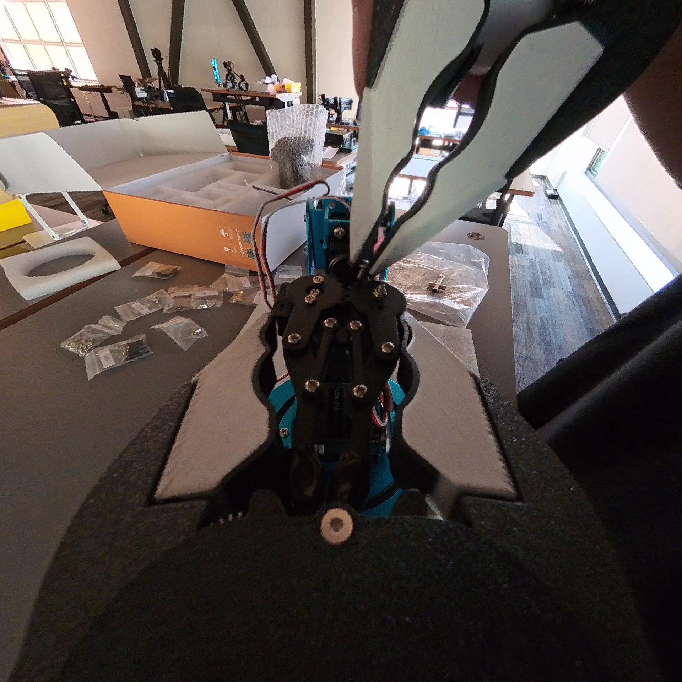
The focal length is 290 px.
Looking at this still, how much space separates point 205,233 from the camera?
0.436 meters

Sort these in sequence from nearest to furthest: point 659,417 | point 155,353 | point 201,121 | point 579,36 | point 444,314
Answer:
point 579,36
point 659,417
point 155,353
point 444,314
point 201,121

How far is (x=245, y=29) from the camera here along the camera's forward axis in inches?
184.28

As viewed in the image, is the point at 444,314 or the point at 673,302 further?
the point at 444,314

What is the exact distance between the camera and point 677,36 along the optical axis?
14.7 centimetres

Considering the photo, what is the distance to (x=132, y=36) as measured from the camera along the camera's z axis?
483.3cm

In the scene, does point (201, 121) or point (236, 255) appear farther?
point (201, 121)

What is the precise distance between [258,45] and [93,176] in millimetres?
6175

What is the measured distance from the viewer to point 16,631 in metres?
0.166

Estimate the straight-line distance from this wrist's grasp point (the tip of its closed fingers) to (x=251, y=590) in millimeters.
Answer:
122

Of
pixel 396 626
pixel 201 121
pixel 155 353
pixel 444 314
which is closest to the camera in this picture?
pixel 396 626

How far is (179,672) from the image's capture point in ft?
0.121

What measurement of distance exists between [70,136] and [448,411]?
0.967 meters

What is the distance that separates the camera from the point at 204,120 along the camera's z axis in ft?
2.146

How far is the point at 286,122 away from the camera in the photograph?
1.955 feet

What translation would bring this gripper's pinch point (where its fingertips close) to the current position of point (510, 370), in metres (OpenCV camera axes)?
(0.194, 0.048, 0.175)

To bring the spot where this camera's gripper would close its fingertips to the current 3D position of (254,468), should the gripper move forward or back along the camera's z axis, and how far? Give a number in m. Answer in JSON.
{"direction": "back", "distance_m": 0.086}

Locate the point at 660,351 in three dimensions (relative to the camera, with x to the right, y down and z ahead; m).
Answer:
(0.187, 0.006, 0.167)

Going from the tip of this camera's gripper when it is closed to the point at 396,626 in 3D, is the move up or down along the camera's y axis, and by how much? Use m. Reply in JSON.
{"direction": "down", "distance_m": 0.055}

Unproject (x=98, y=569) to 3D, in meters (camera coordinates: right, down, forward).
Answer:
(-0.042, 0.039, 0.049)

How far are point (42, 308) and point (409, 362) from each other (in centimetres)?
49.5

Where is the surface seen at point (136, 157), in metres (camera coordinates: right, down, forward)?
(-0.533, -0.478, 0.746)

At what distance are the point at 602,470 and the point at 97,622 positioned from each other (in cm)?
24.1

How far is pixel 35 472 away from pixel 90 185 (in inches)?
17.98

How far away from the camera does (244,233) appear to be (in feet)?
1.349

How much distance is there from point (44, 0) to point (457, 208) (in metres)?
8.837
